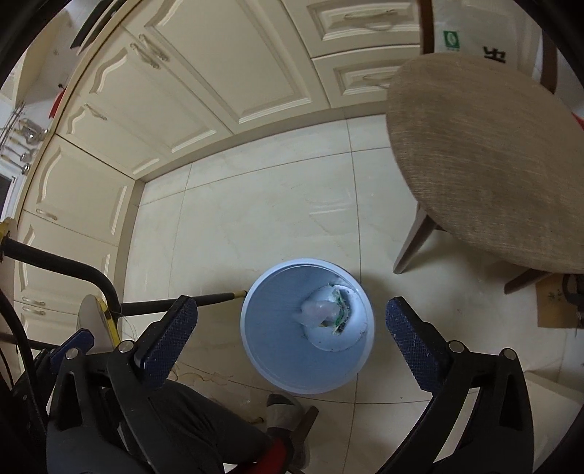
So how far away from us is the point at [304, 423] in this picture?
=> 457 millimetres
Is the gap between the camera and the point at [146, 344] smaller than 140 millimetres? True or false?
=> True
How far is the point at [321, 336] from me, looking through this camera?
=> 581 millimetres
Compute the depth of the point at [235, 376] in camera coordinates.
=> 661 millimetres
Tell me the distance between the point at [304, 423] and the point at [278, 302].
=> 364 millimetres
